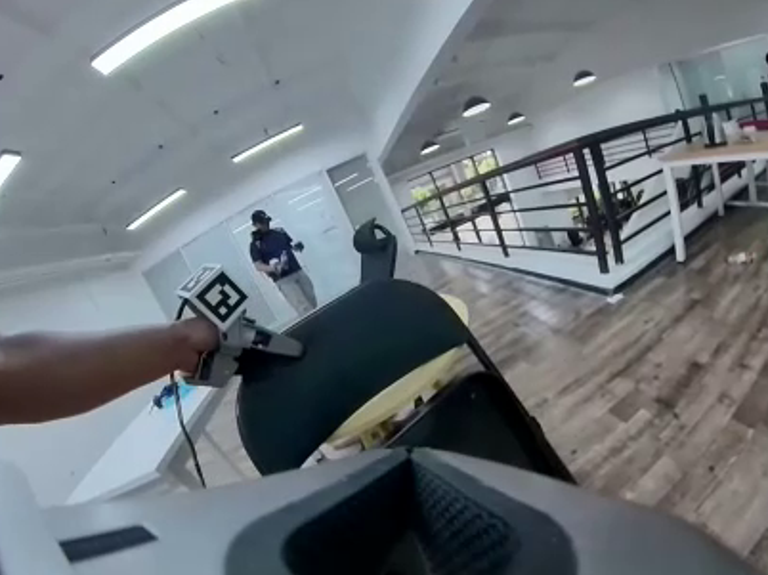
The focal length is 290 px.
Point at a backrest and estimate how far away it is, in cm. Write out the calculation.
Position in the image: (379, 331)
Edges: (240, 433), (434, 293)
Size in pixels = sqrt((434 - 240)**2 + (433 - 293)**2) = 239 px
Actual size ~ 42.5 cm
Depth = focal length * actual size / size in pixels = 290 * 42.5 / 239 = 51.6 cm
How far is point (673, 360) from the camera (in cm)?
102.7
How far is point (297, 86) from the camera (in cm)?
390.3
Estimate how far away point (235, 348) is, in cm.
36.2
